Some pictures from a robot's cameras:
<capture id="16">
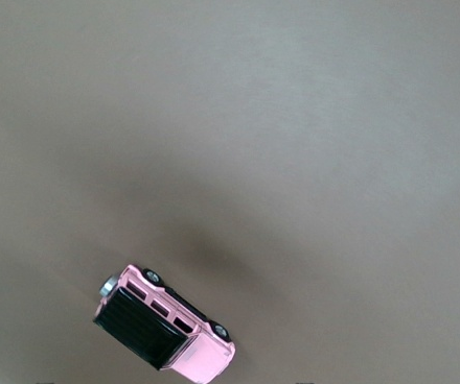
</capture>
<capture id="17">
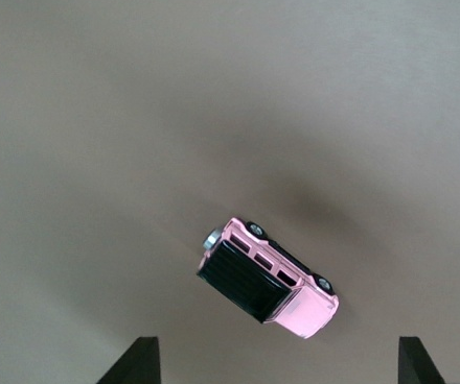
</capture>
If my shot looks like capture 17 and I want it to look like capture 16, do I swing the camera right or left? Right
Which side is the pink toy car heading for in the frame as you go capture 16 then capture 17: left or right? Right
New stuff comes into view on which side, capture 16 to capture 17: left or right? Left
